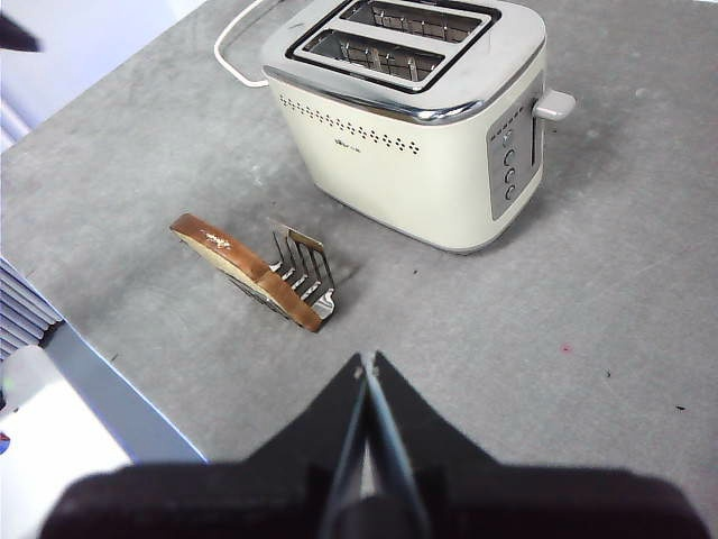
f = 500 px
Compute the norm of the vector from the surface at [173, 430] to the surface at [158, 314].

136 mm

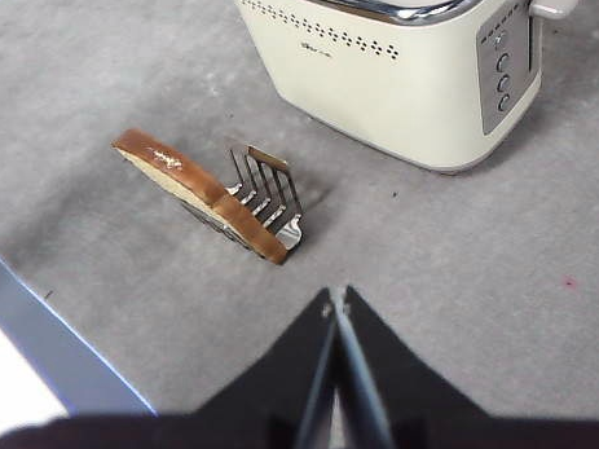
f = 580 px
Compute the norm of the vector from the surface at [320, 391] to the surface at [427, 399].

19 mm

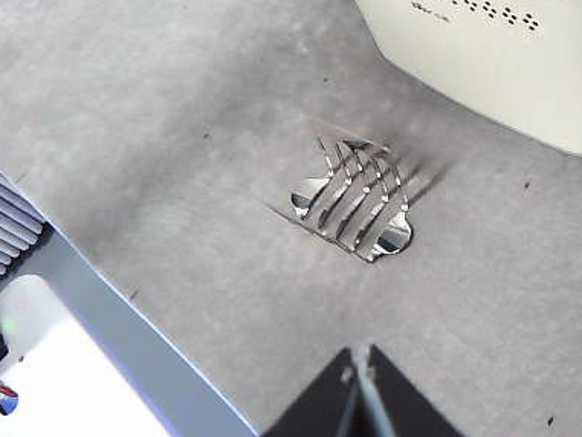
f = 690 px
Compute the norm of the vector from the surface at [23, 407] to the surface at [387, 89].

389 mm

